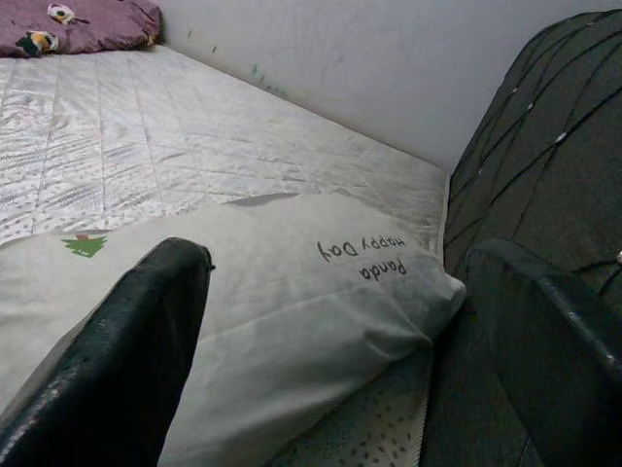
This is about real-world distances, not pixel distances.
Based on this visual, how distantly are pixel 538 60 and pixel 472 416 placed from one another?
818 mm

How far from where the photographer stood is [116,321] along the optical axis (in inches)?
2.41

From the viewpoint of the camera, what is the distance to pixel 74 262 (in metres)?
0.393

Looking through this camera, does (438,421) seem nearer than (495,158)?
Yes

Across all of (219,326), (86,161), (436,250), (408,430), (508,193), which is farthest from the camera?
(436,250)

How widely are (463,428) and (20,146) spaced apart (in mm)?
871

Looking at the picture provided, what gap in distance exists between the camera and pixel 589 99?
51.6 centimetres

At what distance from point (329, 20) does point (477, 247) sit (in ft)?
4.799

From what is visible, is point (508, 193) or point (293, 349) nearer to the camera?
point (293, 349)

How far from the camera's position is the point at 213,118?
3.787ft

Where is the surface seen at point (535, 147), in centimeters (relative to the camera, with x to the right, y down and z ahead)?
(35.5, -13.0, 62.8)

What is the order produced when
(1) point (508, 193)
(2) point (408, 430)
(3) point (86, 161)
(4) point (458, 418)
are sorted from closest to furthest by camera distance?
(4) point (458, 418)
(2) point (408, 430)
(1) point (508, 193)
(3) point (86, 161)

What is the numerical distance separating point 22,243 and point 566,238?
1.854ft

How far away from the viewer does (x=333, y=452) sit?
1.497ft

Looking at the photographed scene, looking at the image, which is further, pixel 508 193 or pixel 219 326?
pixel 508 193

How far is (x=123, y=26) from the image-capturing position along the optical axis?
1.425 m

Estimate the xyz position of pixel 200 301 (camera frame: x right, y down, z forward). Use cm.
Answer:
(-2.7, 1.7, 9.5)

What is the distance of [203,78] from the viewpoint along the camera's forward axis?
1422 mm

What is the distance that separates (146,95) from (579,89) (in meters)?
1.049

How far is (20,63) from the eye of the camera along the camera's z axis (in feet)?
3.477

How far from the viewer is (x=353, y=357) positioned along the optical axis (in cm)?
42.6

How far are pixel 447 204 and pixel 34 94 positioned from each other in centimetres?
109.8

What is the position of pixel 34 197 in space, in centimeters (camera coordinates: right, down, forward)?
(-45.8, -5.2, 65.4)
